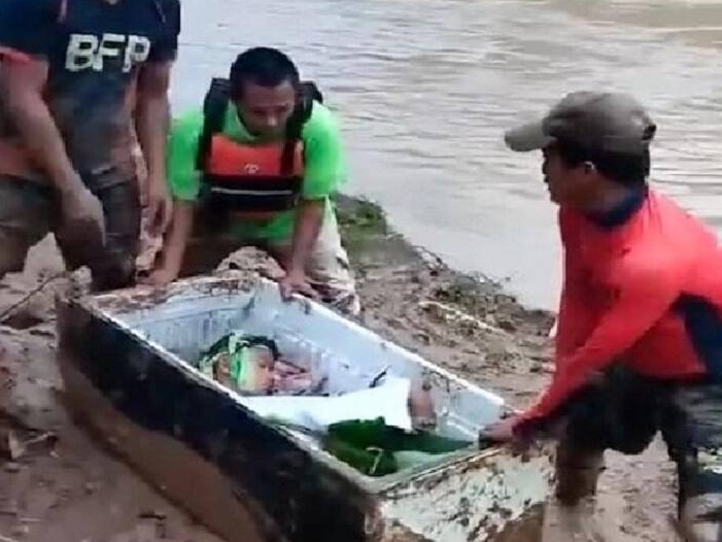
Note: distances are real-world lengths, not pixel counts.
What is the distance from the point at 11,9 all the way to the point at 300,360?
1450 millimetres

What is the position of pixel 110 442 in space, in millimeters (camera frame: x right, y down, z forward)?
(-806, 553, 5078)

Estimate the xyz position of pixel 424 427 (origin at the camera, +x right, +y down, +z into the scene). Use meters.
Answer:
(0.19, 0.46, 4.61)

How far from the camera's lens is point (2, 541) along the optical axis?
4.61 metres

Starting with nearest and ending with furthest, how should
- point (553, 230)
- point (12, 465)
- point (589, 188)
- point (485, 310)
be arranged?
point (589, 188), point (12, 465), point (485, 310), point (553, 230)

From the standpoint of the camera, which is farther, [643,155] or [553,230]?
[553,230]

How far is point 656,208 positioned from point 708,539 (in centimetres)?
88

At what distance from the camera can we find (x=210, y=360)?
5.06 m

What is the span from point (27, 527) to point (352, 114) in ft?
23.1

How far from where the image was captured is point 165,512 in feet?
15.7

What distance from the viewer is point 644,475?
218 inches

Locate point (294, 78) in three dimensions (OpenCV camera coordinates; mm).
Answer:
(-215, -617, 5063)

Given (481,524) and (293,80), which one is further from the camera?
(293,80)

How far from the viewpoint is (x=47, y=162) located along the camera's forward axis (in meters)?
4.95

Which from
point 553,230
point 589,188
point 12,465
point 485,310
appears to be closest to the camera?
point 589,188

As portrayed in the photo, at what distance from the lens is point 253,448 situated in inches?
168

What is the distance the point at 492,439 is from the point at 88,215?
1.64m

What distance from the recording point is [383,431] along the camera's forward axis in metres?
4.41

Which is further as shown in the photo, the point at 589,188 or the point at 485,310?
the point at 485,310

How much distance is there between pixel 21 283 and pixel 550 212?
135 inches

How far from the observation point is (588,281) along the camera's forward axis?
4.31 meters

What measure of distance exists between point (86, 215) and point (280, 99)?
28.5 inches

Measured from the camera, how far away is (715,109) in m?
11.6
